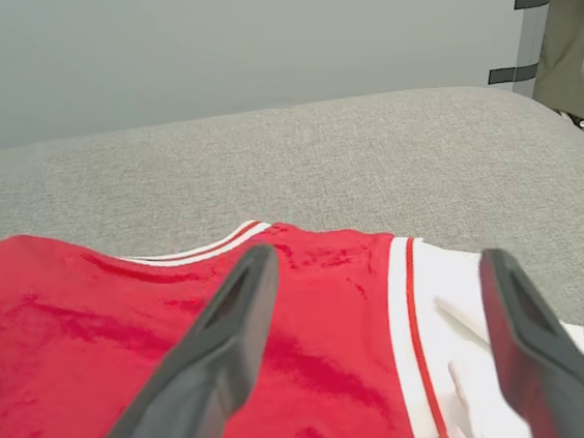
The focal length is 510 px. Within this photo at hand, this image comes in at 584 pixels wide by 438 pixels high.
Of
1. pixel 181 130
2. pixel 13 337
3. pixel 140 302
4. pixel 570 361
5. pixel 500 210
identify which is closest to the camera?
pixel 570 361

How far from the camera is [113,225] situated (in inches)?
12.30

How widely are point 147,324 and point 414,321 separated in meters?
0.112

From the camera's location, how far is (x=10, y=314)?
214 mm

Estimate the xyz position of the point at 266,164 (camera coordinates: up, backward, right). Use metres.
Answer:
(0.038, -0.356, -0.016)

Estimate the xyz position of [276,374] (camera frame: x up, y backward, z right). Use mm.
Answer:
(-64, -211, -5)

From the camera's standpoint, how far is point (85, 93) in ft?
2.058

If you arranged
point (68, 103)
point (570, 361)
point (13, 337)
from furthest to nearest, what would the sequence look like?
point (68, 103) > point (13, 337) > point (570, 361)

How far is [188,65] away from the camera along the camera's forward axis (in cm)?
61.1

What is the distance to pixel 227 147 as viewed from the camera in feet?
1.269

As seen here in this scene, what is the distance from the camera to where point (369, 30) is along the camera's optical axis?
59.2 cm

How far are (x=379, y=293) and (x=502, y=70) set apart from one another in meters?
0.512

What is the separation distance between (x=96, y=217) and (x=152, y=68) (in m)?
0.343

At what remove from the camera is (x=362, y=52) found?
60.7 cm

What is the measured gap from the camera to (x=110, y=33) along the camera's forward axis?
58.7cm

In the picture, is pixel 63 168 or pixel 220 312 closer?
pixel 220 312

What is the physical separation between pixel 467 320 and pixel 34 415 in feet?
0.551

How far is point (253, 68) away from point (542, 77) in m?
0.493

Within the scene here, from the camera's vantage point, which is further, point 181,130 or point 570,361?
point 181,130

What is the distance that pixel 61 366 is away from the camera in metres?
0.206

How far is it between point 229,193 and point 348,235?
0.306ft

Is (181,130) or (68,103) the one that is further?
(68,103)

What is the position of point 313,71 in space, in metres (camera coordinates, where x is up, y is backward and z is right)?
(0.179, -0.620, 0.027)
